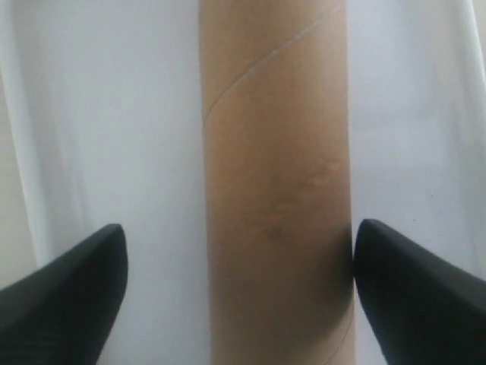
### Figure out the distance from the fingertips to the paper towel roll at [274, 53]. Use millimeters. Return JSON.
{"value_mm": 65}

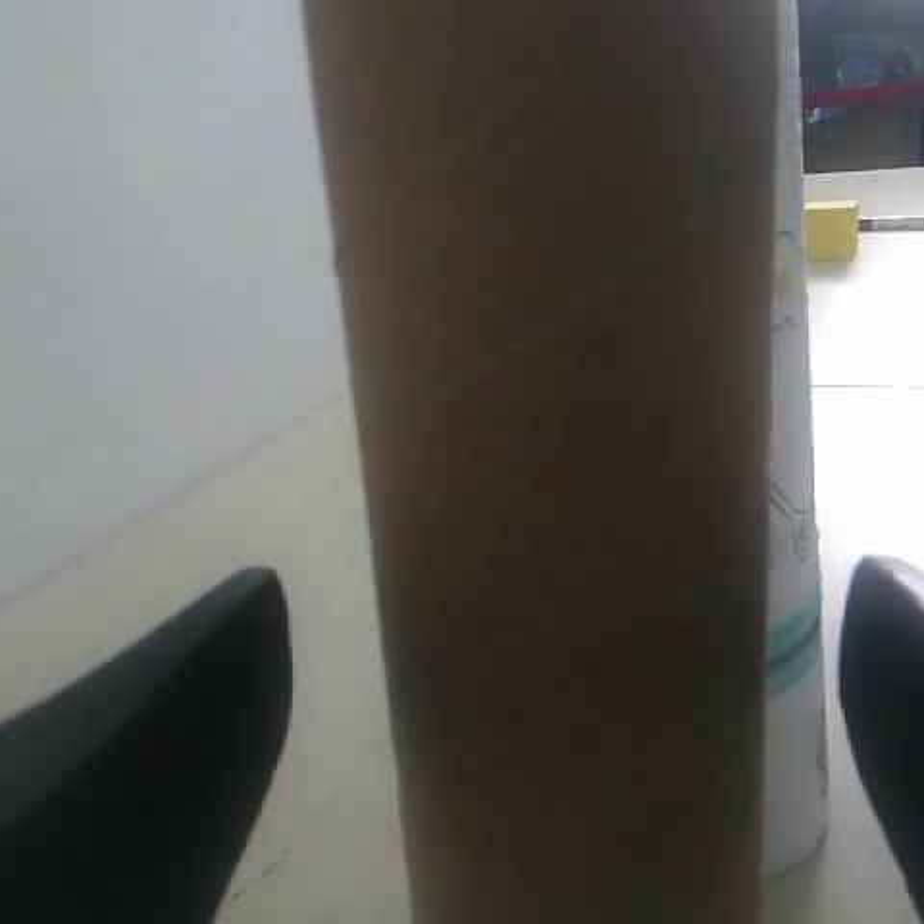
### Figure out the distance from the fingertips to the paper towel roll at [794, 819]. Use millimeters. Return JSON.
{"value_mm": 186}

